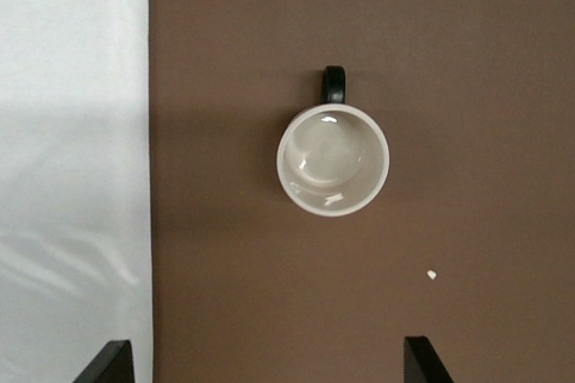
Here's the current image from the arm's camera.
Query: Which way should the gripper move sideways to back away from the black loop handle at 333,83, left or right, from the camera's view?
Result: left
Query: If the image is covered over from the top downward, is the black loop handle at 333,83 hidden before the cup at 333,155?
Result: yes
